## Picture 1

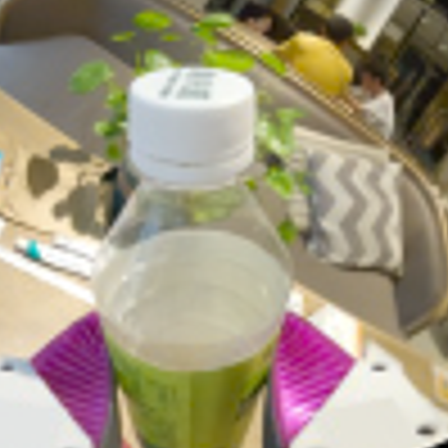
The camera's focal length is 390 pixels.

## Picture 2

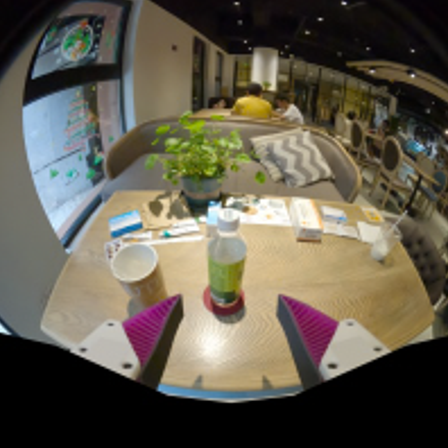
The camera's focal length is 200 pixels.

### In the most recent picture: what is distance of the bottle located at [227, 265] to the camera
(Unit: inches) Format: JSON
{"answer_in": 11.5}

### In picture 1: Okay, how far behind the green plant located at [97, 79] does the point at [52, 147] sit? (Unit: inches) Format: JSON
{"answer_in": 6.2}

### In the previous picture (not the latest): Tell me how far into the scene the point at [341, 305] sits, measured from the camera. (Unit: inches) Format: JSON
{"answer_in": 44.1}

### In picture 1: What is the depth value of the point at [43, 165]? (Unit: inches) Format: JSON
{"answer_in": 18.8}

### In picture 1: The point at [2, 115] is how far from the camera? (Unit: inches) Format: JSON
{"answer_in": 21.7}

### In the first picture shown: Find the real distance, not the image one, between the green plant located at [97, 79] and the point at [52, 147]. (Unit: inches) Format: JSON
{"answer_in": 8.1}

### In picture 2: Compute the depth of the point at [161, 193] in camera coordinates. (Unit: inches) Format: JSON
{"answer_in": 28.7}

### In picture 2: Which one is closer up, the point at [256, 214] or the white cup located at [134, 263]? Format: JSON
{"answer": "white cup located at [134, 263]"}

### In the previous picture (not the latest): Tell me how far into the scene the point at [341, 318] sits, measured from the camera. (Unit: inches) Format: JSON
{"answer_in": 22.8}

